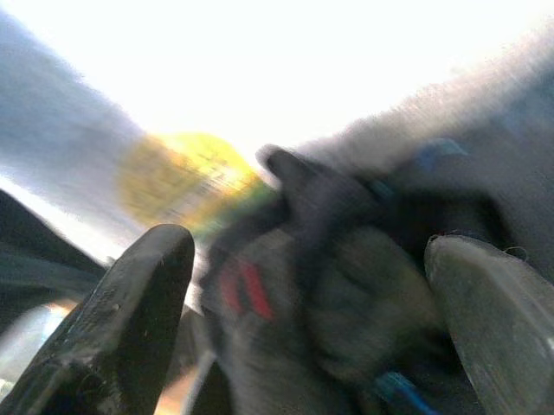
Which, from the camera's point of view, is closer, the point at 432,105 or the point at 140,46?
the point at 140,46

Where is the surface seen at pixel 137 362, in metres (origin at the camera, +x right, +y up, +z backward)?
(-0.026, -0.028, -0.063)

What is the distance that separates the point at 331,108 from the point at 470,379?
14.9 centimetres

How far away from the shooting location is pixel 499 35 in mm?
203

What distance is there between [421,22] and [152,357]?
0.197 meters

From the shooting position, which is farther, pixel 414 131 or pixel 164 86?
pixel 414 131

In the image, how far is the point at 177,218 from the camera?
0.209 meters

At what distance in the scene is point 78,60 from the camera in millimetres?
151

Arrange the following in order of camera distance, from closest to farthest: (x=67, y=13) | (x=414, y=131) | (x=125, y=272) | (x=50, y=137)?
(x=125, y=272) → (x=67, y=13) → (x=50, y=137) → (x=414, y=131)

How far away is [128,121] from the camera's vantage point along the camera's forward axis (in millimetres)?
170

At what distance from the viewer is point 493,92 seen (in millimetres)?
224

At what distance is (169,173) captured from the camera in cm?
19.1

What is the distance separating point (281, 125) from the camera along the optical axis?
191mm

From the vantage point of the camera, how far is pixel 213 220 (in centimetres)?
21.6

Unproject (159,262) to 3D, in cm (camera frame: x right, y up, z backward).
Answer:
(-2.6, -1.1, -7.5)

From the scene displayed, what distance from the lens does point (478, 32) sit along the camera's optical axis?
0.646 feet

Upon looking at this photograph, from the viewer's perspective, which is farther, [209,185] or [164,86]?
[209,185]

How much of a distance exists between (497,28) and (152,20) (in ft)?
0.617

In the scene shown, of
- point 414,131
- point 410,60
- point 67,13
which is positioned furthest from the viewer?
point 414,131

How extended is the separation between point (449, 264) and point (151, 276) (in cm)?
7.1

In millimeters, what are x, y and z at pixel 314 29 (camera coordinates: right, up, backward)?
(17, 86, -168)

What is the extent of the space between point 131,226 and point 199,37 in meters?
0.113

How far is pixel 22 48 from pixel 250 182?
120 millimetres
